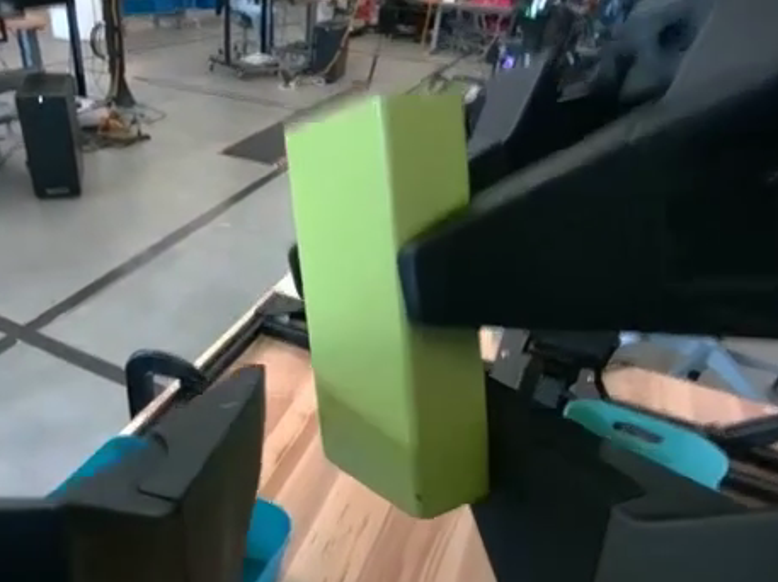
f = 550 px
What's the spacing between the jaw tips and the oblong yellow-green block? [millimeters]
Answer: 27 mm
